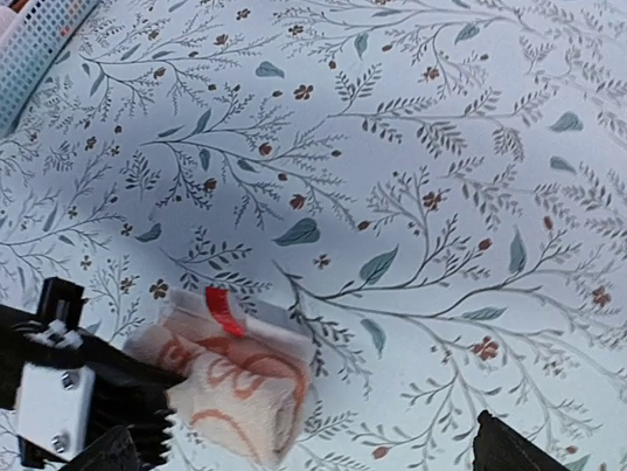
Need depth of pixel x=403, y=18 from the camera.
About 324mm.
Need depth of pixel x=501, y=116 from the camera.
About 274mm.
Need depth of pixel x=329, y=339 from the camera.
About 256mm.
Need depth of pixel x=276, y=125 from the camera.
About 317mm.
Need depth of pixel x=481, y=242 from the camera.
About 251mm.
